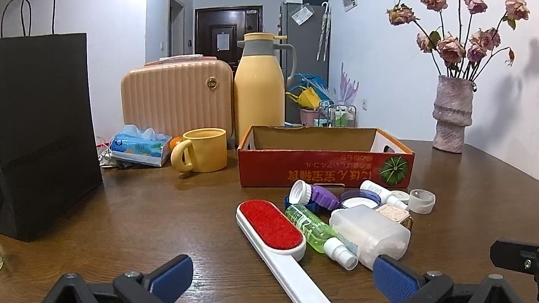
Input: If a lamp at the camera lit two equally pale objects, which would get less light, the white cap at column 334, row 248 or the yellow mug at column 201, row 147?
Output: the yellow mug
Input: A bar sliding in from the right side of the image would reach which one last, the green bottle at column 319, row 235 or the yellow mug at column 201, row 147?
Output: the yellow mug
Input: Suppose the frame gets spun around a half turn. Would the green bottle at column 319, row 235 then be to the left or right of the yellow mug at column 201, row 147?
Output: left
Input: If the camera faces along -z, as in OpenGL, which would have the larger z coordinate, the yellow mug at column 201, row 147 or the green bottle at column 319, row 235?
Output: the green bottle
